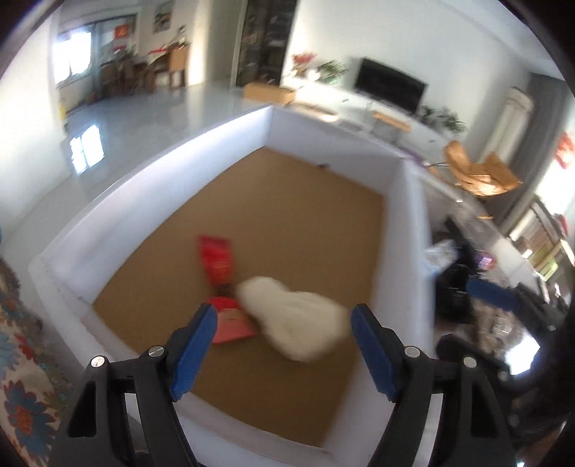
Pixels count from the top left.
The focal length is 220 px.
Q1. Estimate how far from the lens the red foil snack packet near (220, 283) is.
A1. About 25.7 cm.

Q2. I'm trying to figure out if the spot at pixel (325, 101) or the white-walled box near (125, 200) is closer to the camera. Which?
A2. The white-walled box near (125, 200).

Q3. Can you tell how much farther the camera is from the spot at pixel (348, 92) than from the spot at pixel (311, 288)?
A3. About 200.9 cm.

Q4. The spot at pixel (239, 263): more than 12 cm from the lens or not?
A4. Yes.

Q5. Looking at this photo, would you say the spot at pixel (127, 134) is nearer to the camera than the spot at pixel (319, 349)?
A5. No.

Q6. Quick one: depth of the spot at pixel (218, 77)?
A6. About 299.1 cm.

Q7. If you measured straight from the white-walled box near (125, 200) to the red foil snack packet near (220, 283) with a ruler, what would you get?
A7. About 15.8 cm.

